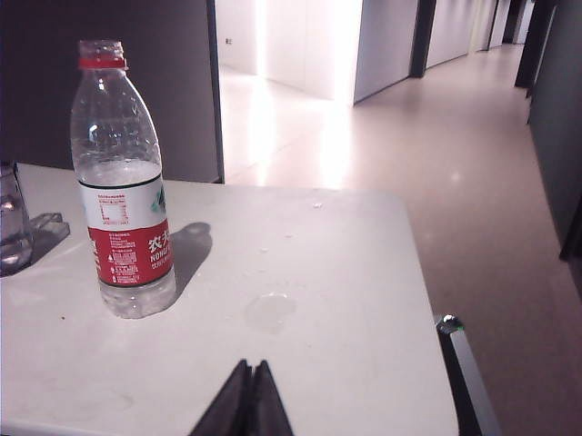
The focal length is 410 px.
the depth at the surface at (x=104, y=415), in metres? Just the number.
0.282
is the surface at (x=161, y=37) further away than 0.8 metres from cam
yep
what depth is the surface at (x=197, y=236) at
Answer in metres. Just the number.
0.514
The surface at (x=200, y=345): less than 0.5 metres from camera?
yep
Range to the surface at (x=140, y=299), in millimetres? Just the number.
364
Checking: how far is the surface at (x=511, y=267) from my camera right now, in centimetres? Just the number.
192.3
